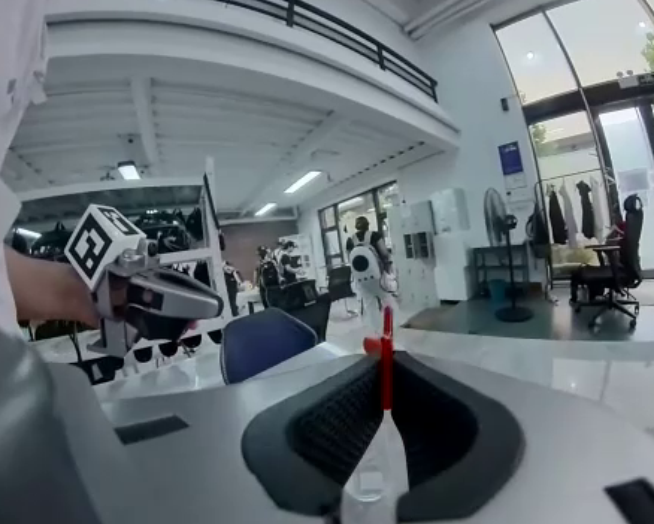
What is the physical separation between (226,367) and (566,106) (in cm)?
426.0

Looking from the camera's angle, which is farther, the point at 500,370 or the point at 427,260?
the point at 427,260

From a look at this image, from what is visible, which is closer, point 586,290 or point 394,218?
point 586,290

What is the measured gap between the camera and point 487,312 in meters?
2.16

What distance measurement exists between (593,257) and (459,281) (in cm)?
191.7

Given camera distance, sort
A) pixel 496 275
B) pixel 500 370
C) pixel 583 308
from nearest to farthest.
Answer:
pixel 500 370, pixel 583 308, pixel 496 275

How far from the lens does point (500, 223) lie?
1788 millimetres

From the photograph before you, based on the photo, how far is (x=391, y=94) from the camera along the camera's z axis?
2.01 meters

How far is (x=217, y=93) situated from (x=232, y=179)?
235.6 centimetres

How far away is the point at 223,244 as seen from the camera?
1.36 m

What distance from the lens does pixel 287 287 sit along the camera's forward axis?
1.58 m

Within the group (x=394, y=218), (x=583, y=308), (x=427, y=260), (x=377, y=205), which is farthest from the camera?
(x=377, y=205)

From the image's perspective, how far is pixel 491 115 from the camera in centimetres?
225.5

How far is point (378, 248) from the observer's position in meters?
2.45

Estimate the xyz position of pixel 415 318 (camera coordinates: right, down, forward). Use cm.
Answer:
(115.8, 78.4, 282.9)

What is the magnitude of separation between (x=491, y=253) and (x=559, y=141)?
1.89 m

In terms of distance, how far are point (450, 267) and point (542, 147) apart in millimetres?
2229

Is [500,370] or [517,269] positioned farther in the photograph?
[517,269]

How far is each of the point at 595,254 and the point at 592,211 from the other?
0.68 m

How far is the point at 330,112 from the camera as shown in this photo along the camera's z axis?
232.9cm

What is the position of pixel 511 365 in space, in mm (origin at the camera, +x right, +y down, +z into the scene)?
(393, 245, 374)

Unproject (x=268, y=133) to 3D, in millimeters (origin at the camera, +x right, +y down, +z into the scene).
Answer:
(-813, -1596, 2674)

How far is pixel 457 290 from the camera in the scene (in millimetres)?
2801
